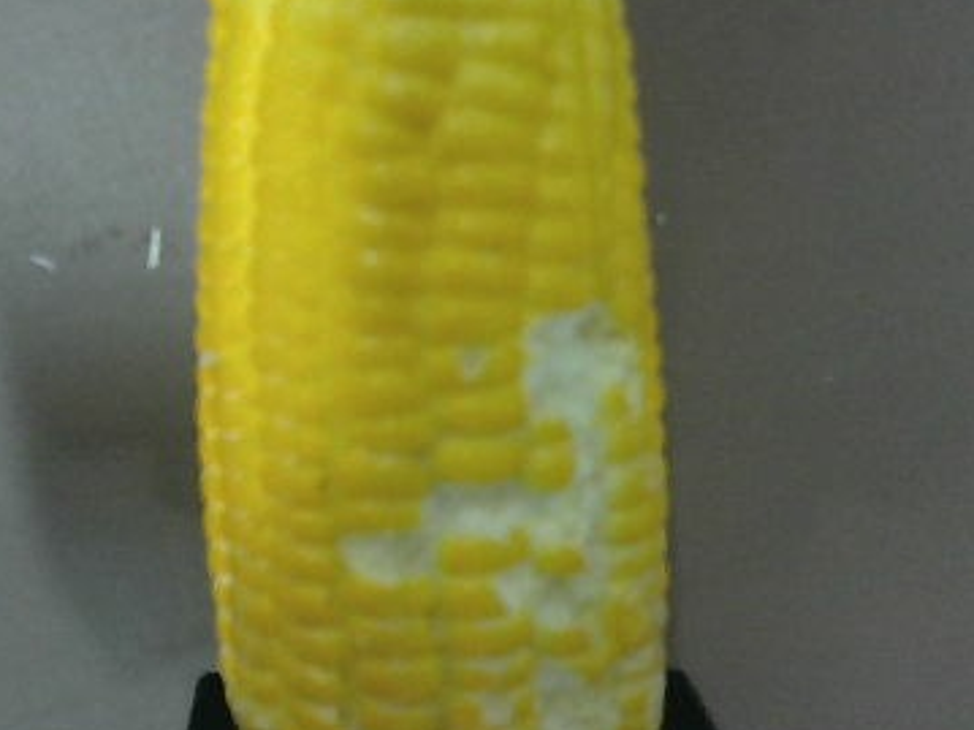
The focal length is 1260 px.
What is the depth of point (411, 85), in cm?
9.5
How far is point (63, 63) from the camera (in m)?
0.142
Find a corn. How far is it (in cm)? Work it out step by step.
Position in the image: (432, 465)
Endpoints: (199, 290), (649, 290)
Size in the image = 649 − 199 = 450 px
True size ≈ 3.8 cm
Depth = focal length × true size / size in the image = 1260 × 3.8 / 450 = 10.6 cm
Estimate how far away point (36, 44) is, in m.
0.141
